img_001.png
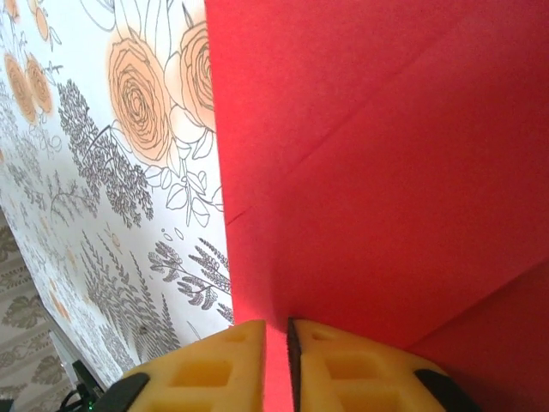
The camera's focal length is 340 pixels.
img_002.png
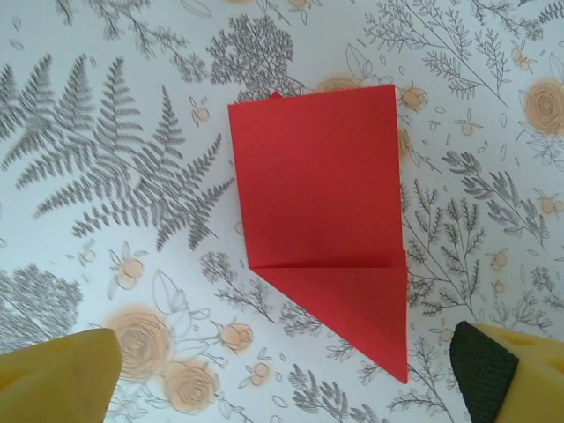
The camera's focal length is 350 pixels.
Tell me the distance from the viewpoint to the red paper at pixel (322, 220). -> 8.5 inches.
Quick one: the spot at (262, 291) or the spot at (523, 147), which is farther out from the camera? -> The spot at (523, 147).
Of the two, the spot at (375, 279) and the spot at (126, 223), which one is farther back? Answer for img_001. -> The spot at (126, 223).
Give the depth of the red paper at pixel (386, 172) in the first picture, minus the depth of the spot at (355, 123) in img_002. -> -6.0 inches.
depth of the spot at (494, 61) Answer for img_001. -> 1.7 inches.
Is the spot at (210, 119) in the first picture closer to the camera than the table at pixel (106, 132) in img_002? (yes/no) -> Yes.
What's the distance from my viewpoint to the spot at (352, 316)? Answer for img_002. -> 8.7 inches.
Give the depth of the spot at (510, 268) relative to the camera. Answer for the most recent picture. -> 10.0 inches.
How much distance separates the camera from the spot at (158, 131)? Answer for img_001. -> 4.2 inches.
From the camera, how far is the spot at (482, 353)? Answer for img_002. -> 3.2 inches.
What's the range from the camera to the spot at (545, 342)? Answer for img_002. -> 3.0 inches.
